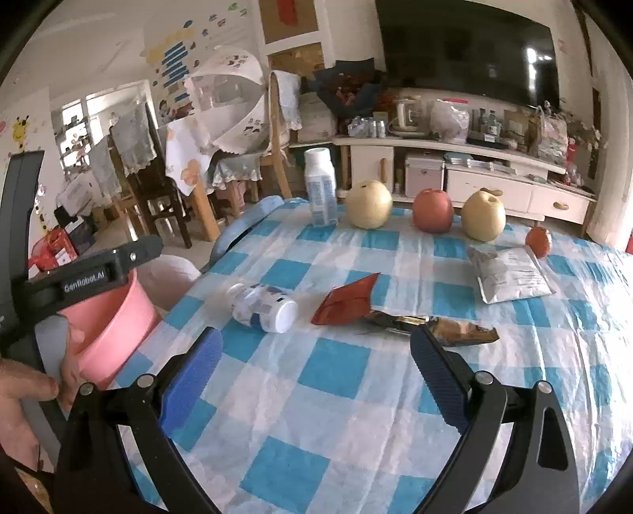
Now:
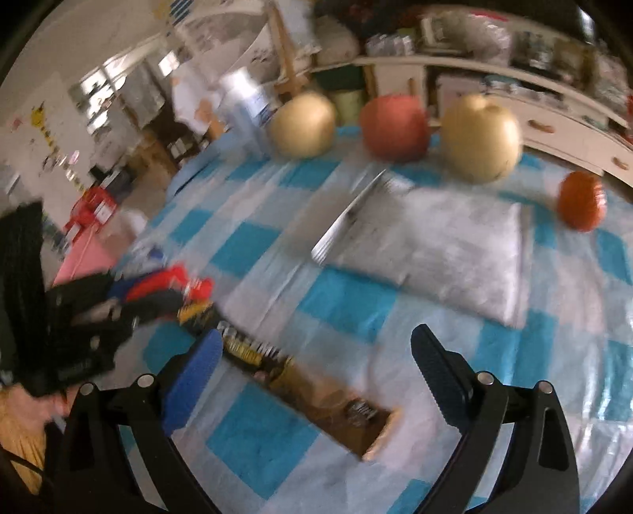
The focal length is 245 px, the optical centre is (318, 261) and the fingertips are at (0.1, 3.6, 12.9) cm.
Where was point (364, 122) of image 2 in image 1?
[414, 207]
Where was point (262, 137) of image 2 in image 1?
[333, 208]
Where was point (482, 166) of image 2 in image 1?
[491, 233]
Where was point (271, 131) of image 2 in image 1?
[349, 206]
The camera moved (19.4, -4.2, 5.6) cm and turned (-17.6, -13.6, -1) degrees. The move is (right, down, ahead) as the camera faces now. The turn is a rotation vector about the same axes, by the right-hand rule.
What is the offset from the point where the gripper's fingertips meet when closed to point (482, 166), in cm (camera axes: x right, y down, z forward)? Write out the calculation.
Same point in image 1: (491, 233)
Lens distortion: too large to triangulate
Depth ≈ 15.9 cm
Right of the camera ≈ 13.7 cm
Down from the camera ≈ -8.0 cm
From the fingertips = (right, down, depth) - fingertips = (13.7, -8.0, 15.9) - (0.1, 3.6, 12.9) = (13.6, -11.6, 3.0) cm
Would the fingertips close on that exact spot? no
